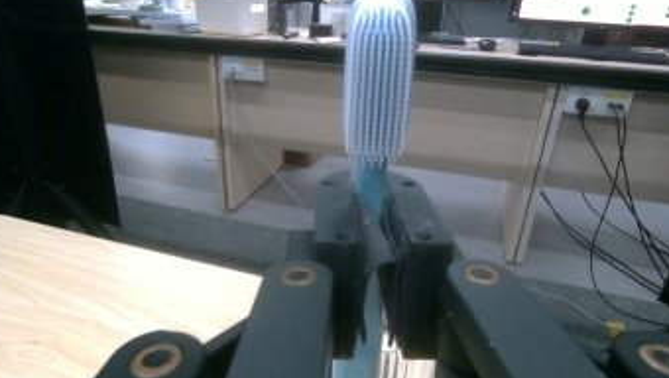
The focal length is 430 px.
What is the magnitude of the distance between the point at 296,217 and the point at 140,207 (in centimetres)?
68.1

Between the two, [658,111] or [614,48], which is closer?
[658,111]

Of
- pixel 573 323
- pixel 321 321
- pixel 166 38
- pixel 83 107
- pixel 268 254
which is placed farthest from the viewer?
pixel 268 254

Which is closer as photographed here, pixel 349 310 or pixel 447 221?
pixel 349 310

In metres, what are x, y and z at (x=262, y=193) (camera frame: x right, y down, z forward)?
(-0.337, 0.022, 1.995)

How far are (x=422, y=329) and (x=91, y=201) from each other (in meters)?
1.501

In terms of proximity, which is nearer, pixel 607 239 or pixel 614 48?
pixel 614 48

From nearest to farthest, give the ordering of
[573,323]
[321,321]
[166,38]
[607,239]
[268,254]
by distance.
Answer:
[321,321] → [166,38] → [573,323] → [268,254] → [607,239]

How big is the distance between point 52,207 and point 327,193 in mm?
1589

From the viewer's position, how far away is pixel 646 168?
4.311 feet

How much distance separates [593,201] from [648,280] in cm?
46.9

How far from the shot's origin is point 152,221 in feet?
5.730

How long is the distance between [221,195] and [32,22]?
89.3 centimetres

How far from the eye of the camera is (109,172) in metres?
1.298

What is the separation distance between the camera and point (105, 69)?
1.674 metres

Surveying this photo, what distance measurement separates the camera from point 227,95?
1.581 m

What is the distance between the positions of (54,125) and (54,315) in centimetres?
108.1

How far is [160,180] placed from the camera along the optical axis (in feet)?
6.813

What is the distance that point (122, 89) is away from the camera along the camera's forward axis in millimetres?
1691

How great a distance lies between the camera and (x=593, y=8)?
1.395 metres

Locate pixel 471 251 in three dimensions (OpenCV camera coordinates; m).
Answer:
(0.524, 0.238, 1.664)

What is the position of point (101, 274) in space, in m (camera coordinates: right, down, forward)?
(-0.254, 0.093, 0.461)

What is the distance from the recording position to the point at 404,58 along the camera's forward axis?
0.078 m
